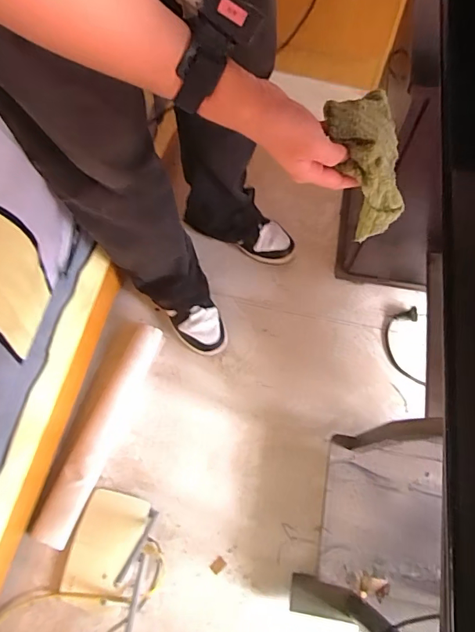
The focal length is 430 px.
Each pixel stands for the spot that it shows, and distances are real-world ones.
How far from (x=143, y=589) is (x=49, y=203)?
0.680 metres

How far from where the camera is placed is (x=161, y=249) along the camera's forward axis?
0.760 meters

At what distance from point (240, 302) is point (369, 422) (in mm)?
388

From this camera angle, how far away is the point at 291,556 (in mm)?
801

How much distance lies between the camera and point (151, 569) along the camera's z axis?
2.577 ft

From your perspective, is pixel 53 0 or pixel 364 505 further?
pixel 364 505

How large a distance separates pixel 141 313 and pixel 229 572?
0.558 meters

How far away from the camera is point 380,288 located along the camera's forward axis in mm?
999

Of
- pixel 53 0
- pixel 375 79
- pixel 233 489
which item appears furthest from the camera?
pixel 375 79

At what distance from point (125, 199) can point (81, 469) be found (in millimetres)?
546

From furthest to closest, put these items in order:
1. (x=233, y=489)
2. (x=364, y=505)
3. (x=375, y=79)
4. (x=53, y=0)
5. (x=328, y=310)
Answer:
(x=375, y=79), (x=328, y=310), (x=233, y=489), (x=364, y=505), (x=53, y=0)

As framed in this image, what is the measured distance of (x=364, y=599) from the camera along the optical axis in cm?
69.6

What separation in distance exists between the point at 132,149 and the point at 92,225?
0.170m

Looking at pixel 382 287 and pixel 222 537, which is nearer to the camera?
pixel 222 537

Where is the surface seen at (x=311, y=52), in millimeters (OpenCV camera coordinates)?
(201, -715, 1157)

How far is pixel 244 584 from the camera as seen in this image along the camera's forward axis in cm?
77.5

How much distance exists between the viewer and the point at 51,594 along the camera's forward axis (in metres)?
0.763

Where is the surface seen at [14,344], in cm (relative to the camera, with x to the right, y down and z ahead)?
(-30.9, 4.0, 59.1)

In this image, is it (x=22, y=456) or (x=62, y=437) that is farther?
(x=62, y=437)

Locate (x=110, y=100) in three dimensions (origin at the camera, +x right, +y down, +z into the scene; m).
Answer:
(-0.142, -0.242, 0.477)

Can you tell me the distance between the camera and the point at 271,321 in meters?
0.992

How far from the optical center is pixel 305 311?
1.004 metres

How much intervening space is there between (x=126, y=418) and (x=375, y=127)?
70.2 cm
